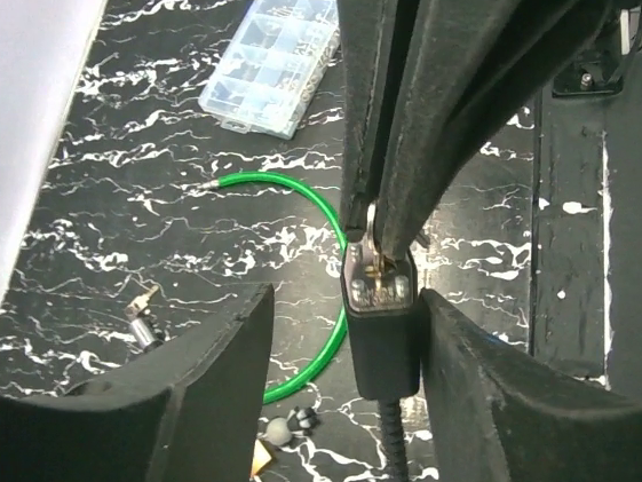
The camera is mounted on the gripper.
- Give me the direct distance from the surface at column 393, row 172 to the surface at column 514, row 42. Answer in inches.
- The distance is about 1.4 inches.
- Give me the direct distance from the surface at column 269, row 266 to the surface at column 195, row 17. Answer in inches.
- The distance is about 17.5 inches.
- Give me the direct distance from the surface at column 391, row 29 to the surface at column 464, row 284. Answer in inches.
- The distance is about 17.2 inches.
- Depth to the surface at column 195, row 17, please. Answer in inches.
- 30.6 inches, roughly.
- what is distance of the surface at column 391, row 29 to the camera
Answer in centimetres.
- Approximately 8.8 centimetres.
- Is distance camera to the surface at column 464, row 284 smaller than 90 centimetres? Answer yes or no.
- yes
